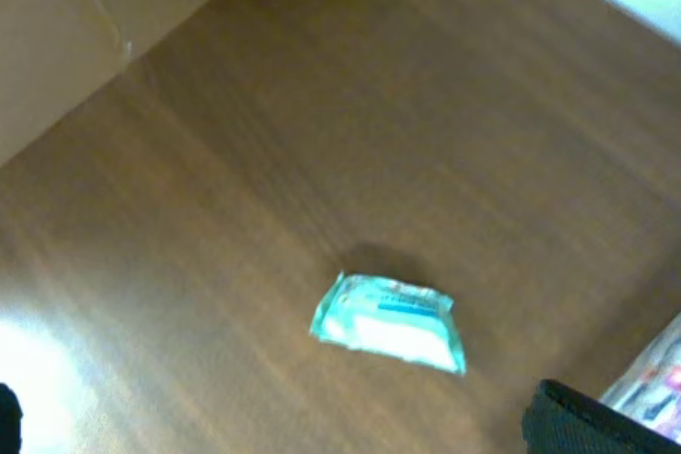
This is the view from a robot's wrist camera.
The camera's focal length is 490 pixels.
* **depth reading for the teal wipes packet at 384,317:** 38.9 cm
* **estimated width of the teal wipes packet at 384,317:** 6.2 cm
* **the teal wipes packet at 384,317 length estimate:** 11.4 cm
